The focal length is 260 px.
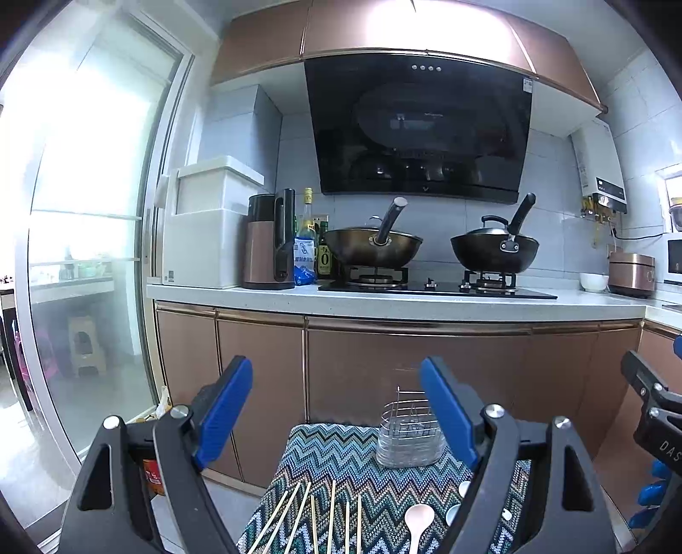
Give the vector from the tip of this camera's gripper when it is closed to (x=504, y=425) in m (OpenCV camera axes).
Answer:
(0.054, 0.010, -0.068)

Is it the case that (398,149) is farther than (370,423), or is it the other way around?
(398,149)

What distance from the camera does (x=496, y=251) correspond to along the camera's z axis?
0.66 m

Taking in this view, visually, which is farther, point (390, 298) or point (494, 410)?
point (390, 298)

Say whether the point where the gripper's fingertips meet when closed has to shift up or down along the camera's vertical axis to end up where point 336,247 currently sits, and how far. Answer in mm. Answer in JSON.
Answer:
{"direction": "up", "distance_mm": 156}

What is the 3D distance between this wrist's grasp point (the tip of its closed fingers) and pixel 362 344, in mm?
470

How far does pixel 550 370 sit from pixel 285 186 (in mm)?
1276

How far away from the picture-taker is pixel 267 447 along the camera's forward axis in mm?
674

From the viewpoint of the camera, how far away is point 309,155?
113.6 centimetres

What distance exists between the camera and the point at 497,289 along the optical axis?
0.74 metres

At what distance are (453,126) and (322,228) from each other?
0.66m

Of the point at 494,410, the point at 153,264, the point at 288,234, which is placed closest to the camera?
the point at 494,410

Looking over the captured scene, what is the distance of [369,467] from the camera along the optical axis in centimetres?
44.9

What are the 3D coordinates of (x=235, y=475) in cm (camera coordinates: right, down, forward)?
(-37.7, 69.3, 72.2)

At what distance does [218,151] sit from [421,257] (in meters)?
0.97

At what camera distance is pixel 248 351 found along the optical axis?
2.112ft

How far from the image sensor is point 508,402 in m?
0.54

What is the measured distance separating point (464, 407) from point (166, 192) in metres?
0.90

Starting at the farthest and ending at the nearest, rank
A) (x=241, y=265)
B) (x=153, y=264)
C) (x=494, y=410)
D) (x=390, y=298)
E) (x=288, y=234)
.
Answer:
(x=153, y=264) > (x=241, y=265) > (x=288, y=234) > (x=390, y=298) > (x=494, y=410)

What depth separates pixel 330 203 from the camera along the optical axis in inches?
44.99

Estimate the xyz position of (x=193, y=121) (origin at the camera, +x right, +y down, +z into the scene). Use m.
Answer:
(-0.607, -0.696, 0.817)

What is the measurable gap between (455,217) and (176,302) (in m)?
1.13

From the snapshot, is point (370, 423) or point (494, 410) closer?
point (494, 410)

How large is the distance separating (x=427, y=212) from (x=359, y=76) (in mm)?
642

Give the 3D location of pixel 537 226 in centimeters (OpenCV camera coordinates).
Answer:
(96.5, -29.5, 97.4)

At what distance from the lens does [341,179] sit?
1046 mm

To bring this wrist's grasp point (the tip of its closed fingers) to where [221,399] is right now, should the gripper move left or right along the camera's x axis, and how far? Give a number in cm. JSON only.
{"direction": "left", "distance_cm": 4.4}
